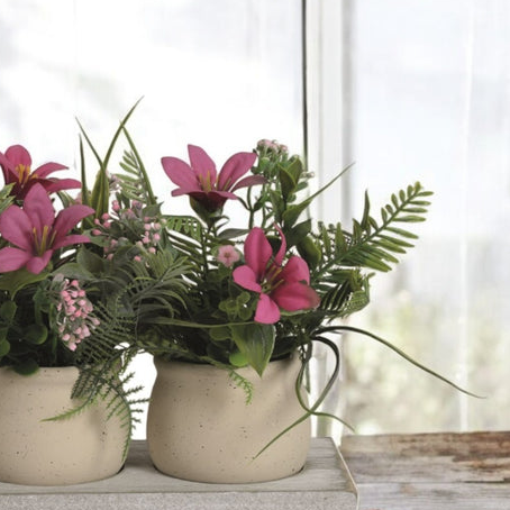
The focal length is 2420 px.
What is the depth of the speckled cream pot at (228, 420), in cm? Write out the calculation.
Edge pixels: (145, 426), (311, 426)
Physical span ≈ 10.6 cm
Span in the image = 311 - 145 = 166 px
Distance from the camera = focal length · physical span / span in the image = 2420 · 10.6 / 166 = 154.5 cm
